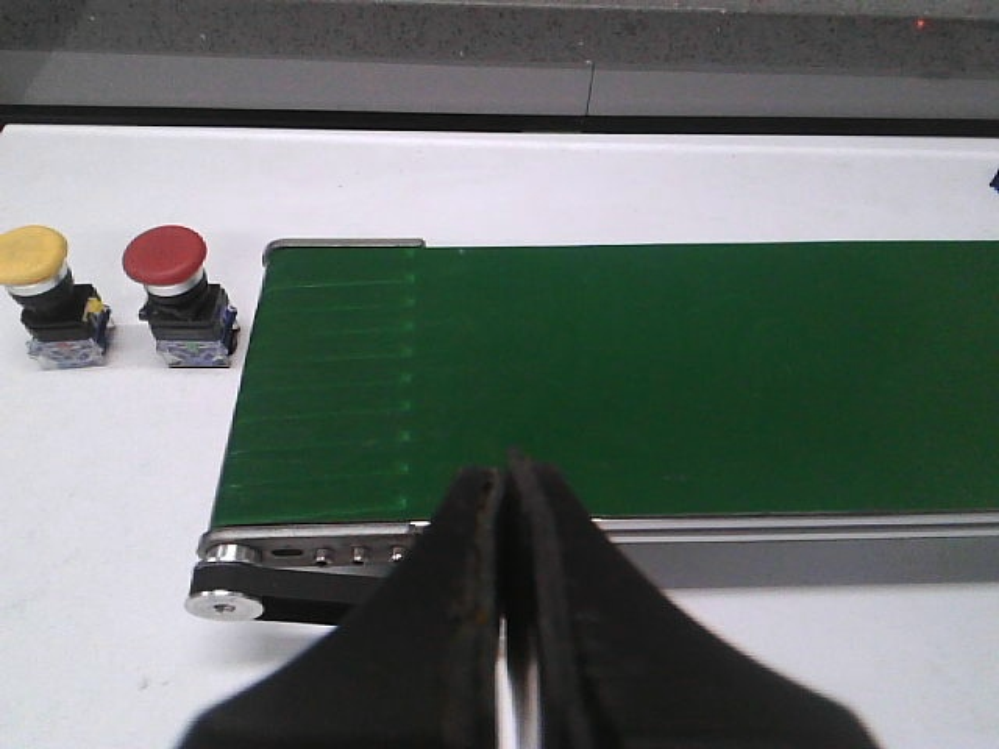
the red-capped button near [164, 256] real width ... 3.7 cm.
